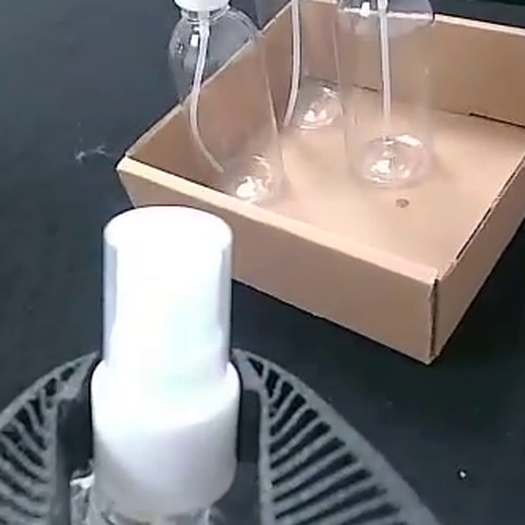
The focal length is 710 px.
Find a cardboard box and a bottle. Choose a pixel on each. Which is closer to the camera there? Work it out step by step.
Cardboard box: pixel (390, 264), depth ≈ 24.0 cm
Bottle: pixel (383, 16), depth ≈ 27.7 cm
Compare the depths: 24.0 < 27.7
Closer to the camera: cardboard box
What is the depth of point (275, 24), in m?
0.33
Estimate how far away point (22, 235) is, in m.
0.35
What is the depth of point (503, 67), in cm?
31.9
